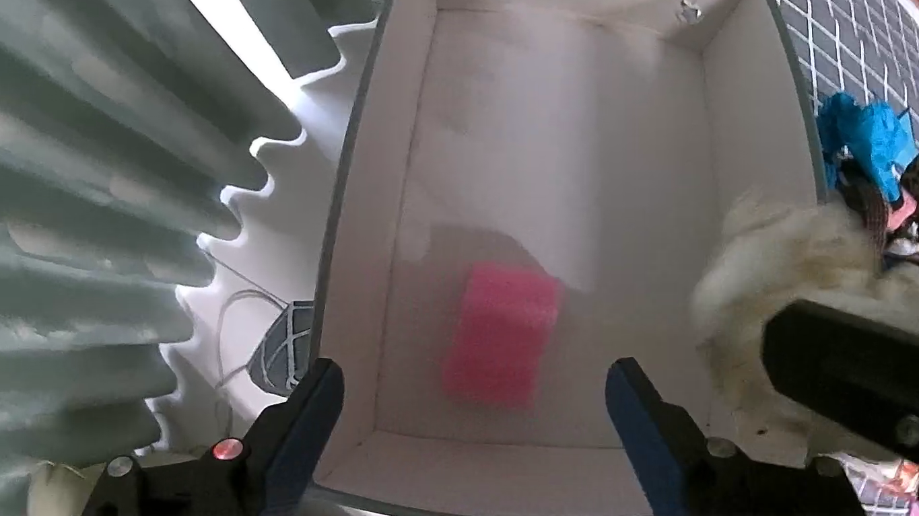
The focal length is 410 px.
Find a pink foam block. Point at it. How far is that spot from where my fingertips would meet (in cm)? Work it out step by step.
Where the fingertips would meet: pixel (473, 363), depth ~ 13.1 cm
Pink foam block: pixel (508, 318), depth ~ 19.5 cm
Ahead = object depth - fingertip depth = 19.5 - 13.1 = 6.4 cm
Right of the fingertips ~ 1.7 cm
Down from the fingertips ~ -0.5 cm
Total distance = sqrt(ahead**2 + right**2 + down**2) = sqrt(6.4**2 + 1.7**2 + (-0.5)**2) = 6.6 cm
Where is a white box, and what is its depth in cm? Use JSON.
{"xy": [542, 118], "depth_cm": 23.3}
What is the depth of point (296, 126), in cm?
80.6
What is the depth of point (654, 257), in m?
0.218
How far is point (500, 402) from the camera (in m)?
0.192
